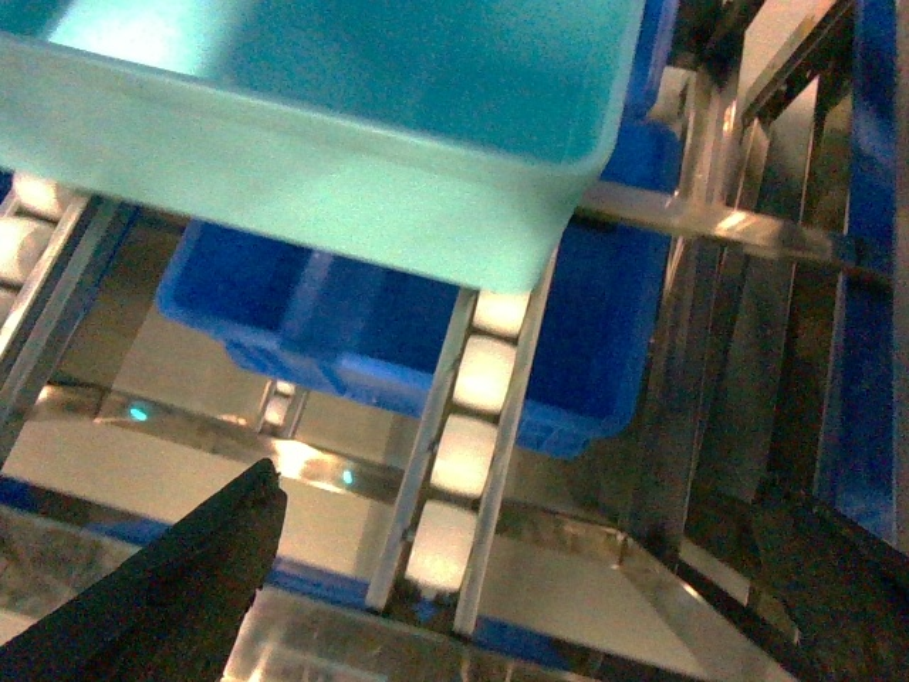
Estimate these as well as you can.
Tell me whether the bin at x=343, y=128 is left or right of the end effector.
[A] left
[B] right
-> [A] left
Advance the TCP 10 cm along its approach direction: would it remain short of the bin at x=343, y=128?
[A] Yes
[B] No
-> [B] No
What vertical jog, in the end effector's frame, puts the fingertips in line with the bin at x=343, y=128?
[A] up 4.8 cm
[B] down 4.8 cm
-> [A] up 4.8 cm
